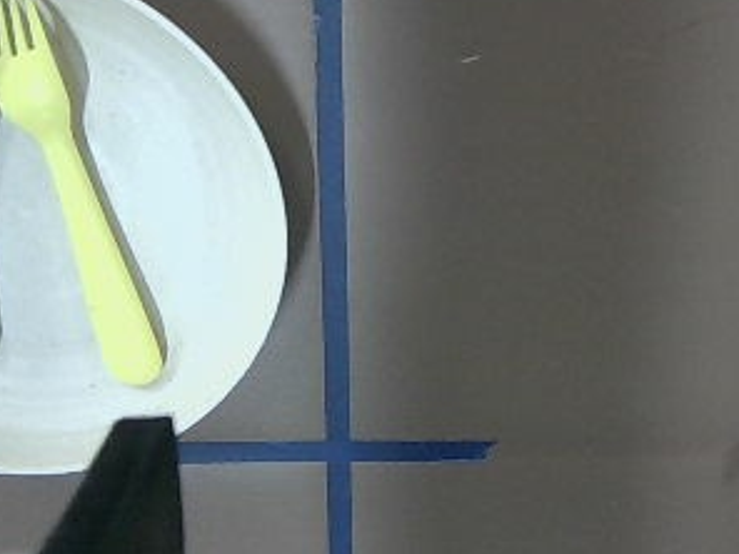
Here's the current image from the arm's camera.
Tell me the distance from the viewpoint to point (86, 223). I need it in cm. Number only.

42.9

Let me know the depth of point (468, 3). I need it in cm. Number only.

40.3

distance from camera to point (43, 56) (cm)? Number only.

39.8

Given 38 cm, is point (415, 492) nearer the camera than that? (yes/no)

no

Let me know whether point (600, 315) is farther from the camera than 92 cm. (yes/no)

no

